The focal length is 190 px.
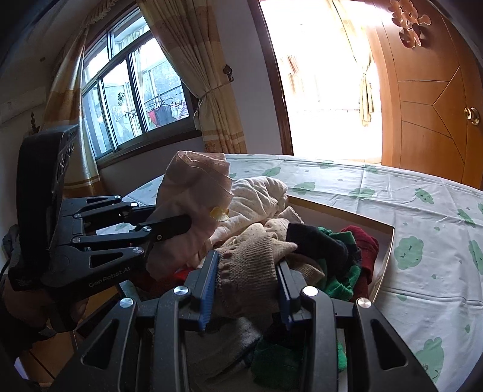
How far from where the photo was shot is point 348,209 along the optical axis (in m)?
0.282

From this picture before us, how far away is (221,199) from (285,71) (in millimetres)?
2201

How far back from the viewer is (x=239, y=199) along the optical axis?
0.223 meters

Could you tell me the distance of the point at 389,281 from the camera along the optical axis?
0.147 m

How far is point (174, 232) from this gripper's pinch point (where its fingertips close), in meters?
0.063

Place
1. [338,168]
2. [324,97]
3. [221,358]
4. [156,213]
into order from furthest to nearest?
[324,97]
[338,168]
[156,213]
[221,358]

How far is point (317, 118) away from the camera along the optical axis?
2303 millimetres

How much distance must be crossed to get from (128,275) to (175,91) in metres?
1.560

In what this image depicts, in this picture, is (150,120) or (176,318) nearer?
(176,318)

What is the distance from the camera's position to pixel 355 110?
207.2 cm

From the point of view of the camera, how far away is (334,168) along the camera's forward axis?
0.440m

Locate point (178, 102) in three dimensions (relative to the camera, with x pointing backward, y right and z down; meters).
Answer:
(-1.263, -0.532, -0.850)

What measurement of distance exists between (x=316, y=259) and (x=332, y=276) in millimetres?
19

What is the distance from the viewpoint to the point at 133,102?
129.9cm

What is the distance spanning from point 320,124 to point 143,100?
229.2 centimetres

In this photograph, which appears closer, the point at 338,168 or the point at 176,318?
the point at 176,318

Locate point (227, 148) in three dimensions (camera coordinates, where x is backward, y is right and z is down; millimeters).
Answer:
(-1184, -105, -397)

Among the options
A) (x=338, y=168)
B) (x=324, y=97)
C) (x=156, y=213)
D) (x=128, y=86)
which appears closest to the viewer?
(x=156, y=213)

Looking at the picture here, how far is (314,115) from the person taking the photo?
7.522ft

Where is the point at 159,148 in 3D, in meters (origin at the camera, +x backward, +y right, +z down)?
(-1.317, -0.667, -0.477)

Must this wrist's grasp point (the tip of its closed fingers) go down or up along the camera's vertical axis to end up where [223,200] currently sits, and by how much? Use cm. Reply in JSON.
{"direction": "up", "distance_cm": 4.3}

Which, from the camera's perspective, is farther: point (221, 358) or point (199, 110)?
point (199, 110)

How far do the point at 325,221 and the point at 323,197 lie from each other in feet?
0.304

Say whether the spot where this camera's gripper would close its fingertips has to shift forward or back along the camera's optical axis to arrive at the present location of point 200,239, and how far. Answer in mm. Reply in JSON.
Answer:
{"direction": "forward", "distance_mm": 31}

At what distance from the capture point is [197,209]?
15.3 cm

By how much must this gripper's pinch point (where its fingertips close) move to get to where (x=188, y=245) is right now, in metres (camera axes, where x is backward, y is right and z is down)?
(-0.027, -0.049, -0.003)

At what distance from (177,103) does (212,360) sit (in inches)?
62.78
